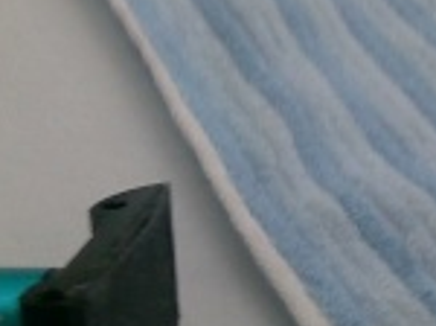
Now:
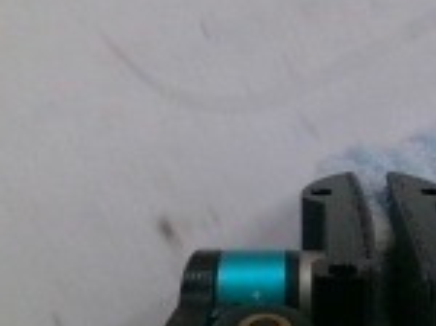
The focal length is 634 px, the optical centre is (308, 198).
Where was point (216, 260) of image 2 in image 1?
on the gripper
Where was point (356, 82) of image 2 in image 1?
out of view
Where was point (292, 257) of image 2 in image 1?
on the gripper
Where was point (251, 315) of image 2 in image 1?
on the gripper
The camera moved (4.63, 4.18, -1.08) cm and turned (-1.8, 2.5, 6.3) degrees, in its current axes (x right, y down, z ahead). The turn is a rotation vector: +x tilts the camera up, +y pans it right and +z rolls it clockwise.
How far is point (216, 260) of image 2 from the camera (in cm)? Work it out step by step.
In image 1: it moves with the camera, so can't triangulate
Estimated depth ≈ 8.5 cm
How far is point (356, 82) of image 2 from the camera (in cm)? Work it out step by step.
In image 1: out of view, so can't triangulate
Estimated depth ≈ 15.9 cm
